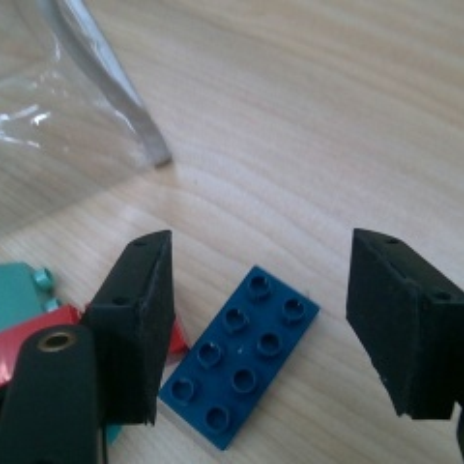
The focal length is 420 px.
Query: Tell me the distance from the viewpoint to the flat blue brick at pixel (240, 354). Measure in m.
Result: It's about 0.160 m away.
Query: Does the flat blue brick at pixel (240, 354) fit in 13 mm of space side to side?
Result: Nope.
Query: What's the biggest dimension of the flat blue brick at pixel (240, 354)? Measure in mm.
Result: Around 63 mm, longest side.
